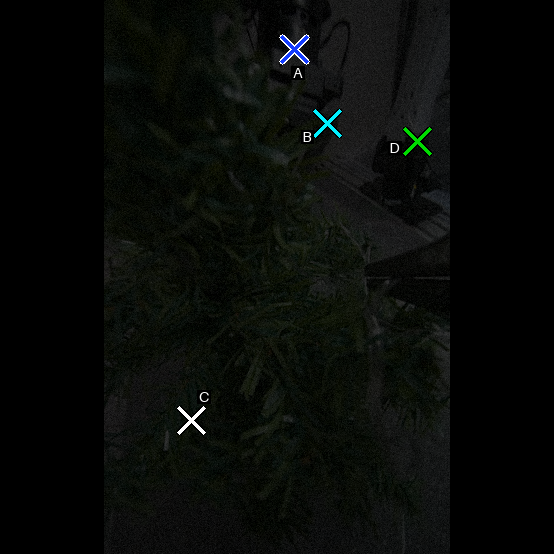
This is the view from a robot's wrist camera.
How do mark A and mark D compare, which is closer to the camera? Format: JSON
{"answer": "mark A"}

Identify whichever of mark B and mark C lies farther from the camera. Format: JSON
{"answer": "mark B"}

